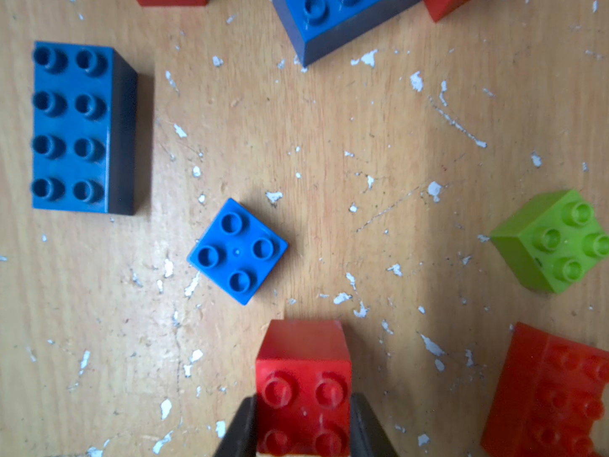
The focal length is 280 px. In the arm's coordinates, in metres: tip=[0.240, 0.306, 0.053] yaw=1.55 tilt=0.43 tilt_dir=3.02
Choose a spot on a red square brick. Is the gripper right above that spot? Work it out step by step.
Red square brick: at (303, 385)
Where the gripper would land: (296, 411)
Gap right in the picture ≈ 0.002 m
Gap up in the picture ≈ 0.011 m
Picture right, in the arm's axes = (cos(yaw), sin(yaw)) = (cos(1.55), sin(1.55)) = (0.021, 1.000)
Picture up, in the arm's axes = (-sin(yaw), cos(yaw)) = (-1.000, 0.021)
Move = gap right × picture right + gap up × picture up = 0.002 × (0.021, 1.000) + 0.011 × (-1.000, 0.021) = (-0.011, 0.002) m
Target = tip + move = (0.240, 0.306) + (-0.011, 0.002) = (0.229, 0.308) m
Length of the move = √((-0.011)² + 0.002²) = 0.011 m
Lined up (within 0.02 m)? 0.011 < 0.02, so yes
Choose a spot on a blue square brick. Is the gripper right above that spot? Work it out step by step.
Blue square brick: at (237, 251)
Where the gripper would land: (296, 411)
Gap right in the picture ≈ -0.024 m
Gap up in the picture ≈ 0.050 m
Picture right, in the arm's axes = (cos(yaw), sin(yaw)) = (cos(1.55), sin(1.55)) = (0.021, 1.000)
Picture up, in the arm's axes = (-sin(yaw), cos(yaw)) = (-1.000, 0.021)
Move = gap right × picture right + gap up × picture up = -0.024 × (0.021, 1.000) + 0.050 × (-1.000, 0.021) = (-0.051, -0.023) m
Target = tip + move = (0.240, 0.306) + (-0.051, -0.023) = (0.189, 0.283) m
Length of the move = √((-0.051)² + (-0.023)²) = 0.056 m
Lined up (within 0.02 m)? 0.056 ≥ 0.02, so no
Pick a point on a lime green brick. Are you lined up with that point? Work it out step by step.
Lime green brick: at (553, 240)
Where the gripper would land: (296, 411)
Gap right in the picture ≈ 0.109 m
Gap up in the picture ≈ 0.054 m
Picture right, in the arm's axes = (cos(yaw), sin(yaw)) = (cos(1.55), sin(1.55)) = (0.021, 1.000)
Picture up, in the arm's axes = (-sin(yaw), cos(yaw)) = (-1.000, 0.021)
Move = gap right × picture right + gap up × picture up = 0.109 × (0.021, 1.000) + 0.054 × (-1.000, 0.021) = (-0.052, 0.110) m
Target = tip + move = (0.240, 0.306) + (-0.052, 0.110) = (0.188, 0.416) m
Length of the move = √((-0.052)² + 0.110²) = 0.122 m
Lined up (within 0.02 m)? 0.122 ≥ 0.02, so no
